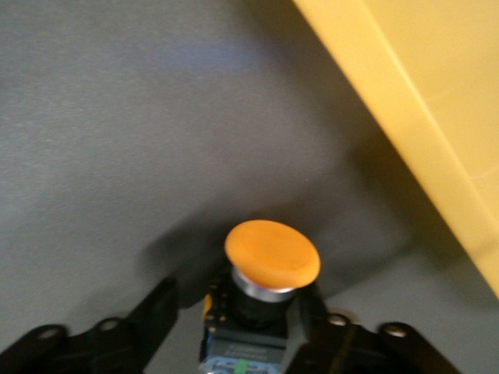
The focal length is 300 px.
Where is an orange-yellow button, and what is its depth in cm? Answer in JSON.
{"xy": [273, 253], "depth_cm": 11.7}
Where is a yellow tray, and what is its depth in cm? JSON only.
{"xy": [419, 58], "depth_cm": 11.7}
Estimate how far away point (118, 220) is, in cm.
13.3
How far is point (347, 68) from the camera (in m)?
0.091
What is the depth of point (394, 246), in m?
0.149
